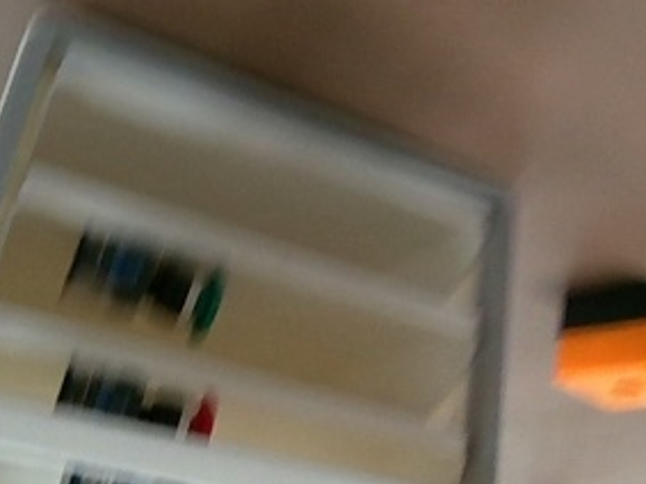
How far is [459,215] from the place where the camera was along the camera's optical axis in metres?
0.509

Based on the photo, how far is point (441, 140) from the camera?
1.572ft

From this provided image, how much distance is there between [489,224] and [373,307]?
0.301 ft

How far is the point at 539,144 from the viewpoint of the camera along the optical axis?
0.466 meters

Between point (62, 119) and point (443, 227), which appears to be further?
point (443, 227)

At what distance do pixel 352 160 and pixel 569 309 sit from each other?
0.236m

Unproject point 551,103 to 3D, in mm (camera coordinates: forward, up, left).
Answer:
(429, 68, -112)

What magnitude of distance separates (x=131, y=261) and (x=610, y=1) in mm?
260

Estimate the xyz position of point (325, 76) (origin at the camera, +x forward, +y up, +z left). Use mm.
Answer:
(445, 83, -1)

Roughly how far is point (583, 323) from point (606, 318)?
0.018m

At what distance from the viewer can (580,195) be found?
1.654ft

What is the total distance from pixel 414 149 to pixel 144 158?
147 mm

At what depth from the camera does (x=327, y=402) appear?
438 mm

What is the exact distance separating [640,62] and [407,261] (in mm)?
184

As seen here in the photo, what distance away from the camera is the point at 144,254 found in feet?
1.497

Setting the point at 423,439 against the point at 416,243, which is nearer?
the point at 423,439

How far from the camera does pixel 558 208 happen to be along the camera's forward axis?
0.523 meters

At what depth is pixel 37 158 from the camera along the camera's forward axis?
1.421ft

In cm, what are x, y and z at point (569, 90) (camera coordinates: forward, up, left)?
(41.7, 7.2, -11.8)

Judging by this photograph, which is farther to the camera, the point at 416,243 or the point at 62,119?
the point at 416,243

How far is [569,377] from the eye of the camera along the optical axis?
0.617 m
